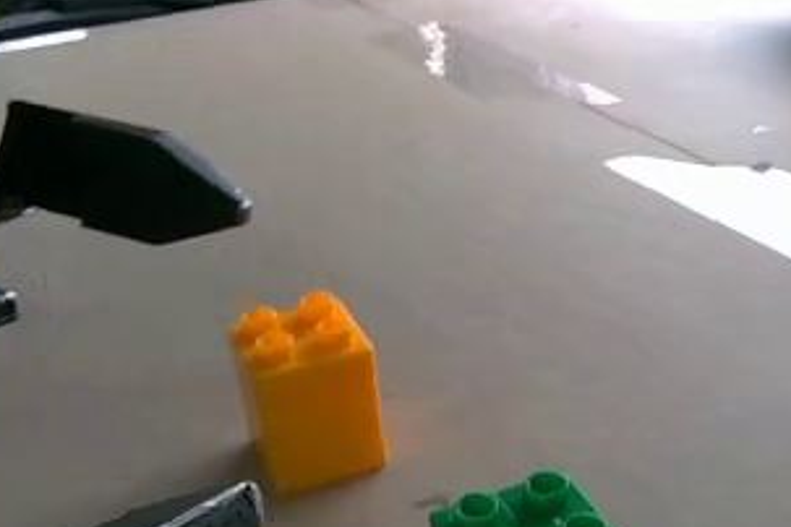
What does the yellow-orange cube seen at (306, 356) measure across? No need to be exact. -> It measures about 33 millimetres.
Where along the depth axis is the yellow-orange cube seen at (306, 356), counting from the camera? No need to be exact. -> 254 millimetres, roughly.
